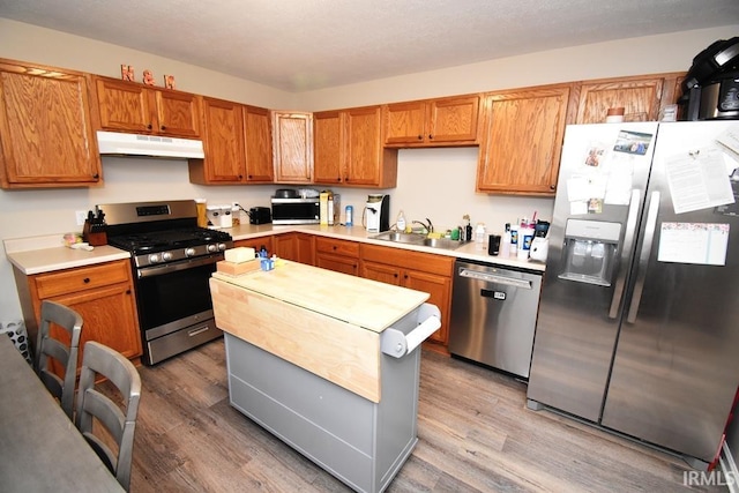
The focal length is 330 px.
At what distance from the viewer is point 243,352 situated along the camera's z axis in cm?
205

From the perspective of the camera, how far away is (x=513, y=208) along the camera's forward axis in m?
3.05

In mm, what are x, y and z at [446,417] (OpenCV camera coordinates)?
(520, 1158, 2229)

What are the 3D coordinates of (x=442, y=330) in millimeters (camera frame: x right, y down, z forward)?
(664, 763, 2977)

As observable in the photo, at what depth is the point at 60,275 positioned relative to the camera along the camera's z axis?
2.23 meters

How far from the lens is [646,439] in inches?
78.8

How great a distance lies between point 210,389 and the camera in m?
2.46

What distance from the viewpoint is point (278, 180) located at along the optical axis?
3965mm

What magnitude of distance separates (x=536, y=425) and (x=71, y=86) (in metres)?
4.09

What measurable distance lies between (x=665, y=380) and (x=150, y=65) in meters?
4.62

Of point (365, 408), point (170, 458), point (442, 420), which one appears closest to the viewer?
point (365, 408)

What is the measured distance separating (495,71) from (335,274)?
7.96 ft

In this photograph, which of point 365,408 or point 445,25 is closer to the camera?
point 365,408

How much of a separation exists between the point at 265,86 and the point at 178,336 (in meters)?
3.05

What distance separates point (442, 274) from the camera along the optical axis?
2.86 metres

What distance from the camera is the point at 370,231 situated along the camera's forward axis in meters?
3.71

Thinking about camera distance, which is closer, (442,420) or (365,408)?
(365,408)

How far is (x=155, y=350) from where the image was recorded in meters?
2.70

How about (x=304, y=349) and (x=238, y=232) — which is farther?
(x=238, y=232)

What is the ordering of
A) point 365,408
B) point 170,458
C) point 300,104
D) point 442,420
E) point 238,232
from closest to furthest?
point 365,408 < point 170,458 < point 442,420 < point 238,232 < point 300,104

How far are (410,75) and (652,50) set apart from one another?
1998 millimetres

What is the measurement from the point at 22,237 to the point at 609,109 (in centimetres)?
440

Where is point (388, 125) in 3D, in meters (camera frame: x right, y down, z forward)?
(0.20, -1.24, 3.37)
